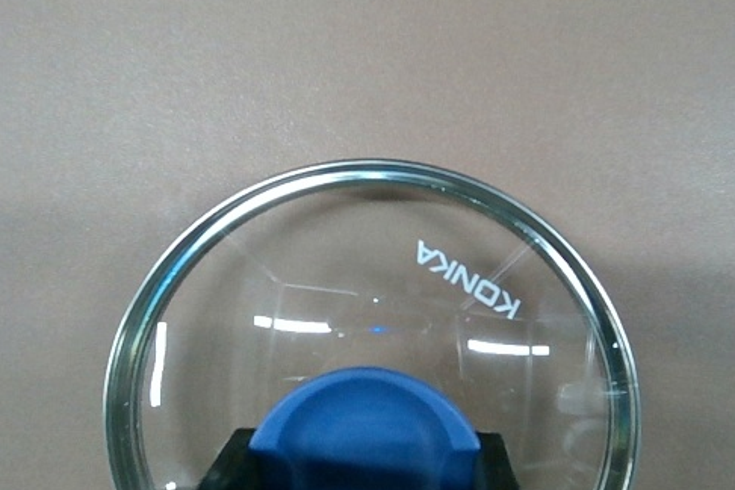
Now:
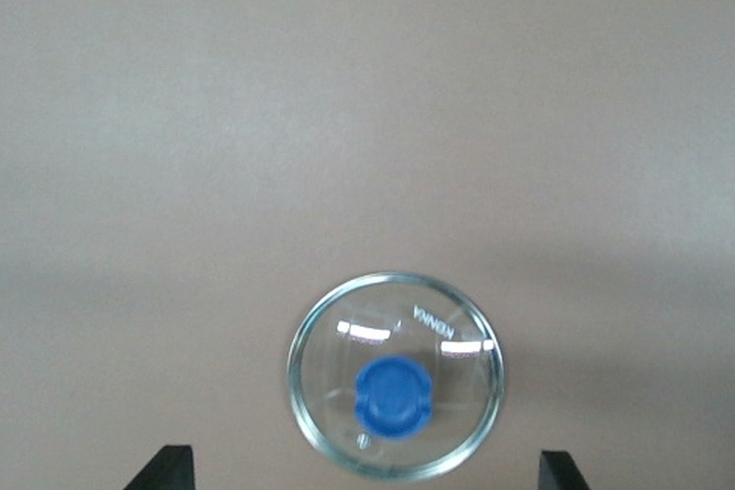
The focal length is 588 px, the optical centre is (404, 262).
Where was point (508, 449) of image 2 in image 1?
out of view
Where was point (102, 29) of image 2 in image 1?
out of view
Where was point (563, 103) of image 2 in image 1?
out of view
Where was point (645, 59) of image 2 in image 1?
out of view
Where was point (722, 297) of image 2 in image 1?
out of view
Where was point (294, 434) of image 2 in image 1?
out of view
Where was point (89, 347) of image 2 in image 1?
out of view
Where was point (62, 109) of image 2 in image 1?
out of view
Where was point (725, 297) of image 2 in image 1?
out of view
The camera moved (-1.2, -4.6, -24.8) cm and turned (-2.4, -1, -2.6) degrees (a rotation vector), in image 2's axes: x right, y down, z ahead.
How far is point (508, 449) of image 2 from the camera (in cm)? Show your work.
Match in image 1: out of view, so can't triangulate
Estimated depth ≈ 48.1 cm
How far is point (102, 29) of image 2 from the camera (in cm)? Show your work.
Match in image 1: out of view, so can't triangulate
Estimated depth ≈ 44.7 cm
